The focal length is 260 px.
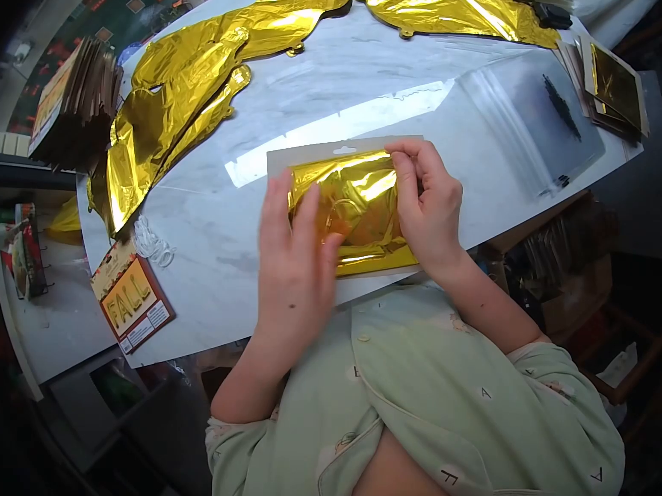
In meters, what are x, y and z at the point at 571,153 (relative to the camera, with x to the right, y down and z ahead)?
(0.364, -0.144, 0.256)

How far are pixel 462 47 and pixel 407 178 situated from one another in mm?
247

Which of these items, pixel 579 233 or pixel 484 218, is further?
pixel 579 233

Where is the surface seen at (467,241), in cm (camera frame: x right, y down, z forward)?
(16.5, -0.7, 28.8)

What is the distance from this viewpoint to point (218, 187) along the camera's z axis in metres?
0.314

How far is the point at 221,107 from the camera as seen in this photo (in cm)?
30.2

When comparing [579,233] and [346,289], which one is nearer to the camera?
[346,289]

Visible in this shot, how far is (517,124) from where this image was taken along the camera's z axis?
10.36 inches

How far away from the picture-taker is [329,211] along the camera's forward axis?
29.1 cm

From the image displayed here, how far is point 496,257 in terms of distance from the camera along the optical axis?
22.31 inches

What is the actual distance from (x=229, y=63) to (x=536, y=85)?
467 millimetres

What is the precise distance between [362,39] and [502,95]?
212 millimetres

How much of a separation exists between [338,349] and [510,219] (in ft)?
0.871

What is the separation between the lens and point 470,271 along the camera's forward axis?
0.256 m

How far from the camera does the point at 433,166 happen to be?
21.8 centimetres

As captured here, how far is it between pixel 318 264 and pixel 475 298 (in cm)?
17.8

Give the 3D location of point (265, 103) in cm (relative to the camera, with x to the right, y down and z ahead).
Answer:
(-9.0, -18.6, 29.9)

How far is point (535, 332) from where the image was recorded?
267mm

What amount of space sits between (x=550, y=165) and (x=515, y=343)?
258 mm

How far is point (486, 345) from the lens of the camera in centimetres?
22.9
